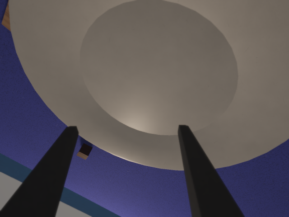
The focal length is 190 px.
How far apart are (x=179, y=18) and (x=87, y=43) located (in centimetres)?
8.6

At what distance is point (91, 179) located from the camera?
0.422 m

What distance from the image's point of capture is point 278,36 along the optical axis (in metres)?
0.122

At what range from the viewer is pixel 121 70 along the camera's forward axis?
183 mm

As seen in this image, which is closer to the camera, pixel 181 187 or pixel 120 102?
pixel 120 102

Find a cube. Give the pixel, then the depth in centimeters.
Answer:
(84, 151), 30.6 centimeters

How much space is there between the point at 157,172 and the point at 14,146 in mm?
314

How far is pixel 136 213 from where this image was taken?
0.517 m

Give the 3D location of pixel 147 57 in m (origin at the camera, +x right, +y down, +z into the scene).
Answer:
(0.003, -0.045, 0.166)

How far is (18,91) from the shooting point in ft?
0.847

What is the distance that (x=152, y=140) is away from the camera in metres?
0.245

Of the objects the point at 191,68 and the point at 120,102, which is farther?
the point at 120,102

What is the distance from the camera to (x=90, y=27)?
16.0 cm

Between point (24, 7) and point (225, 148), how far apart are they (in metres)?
0.233

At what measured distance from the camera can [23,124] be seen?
321 mm

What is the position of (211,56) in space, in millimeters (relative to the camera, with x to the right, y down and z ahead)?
(54, -42, 151)

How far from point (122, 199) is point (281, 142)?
0.395 metres

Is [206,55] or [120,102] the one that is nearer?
[206,55]

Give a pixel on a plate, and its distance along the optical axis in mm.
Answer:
(161, 73), 174 mm
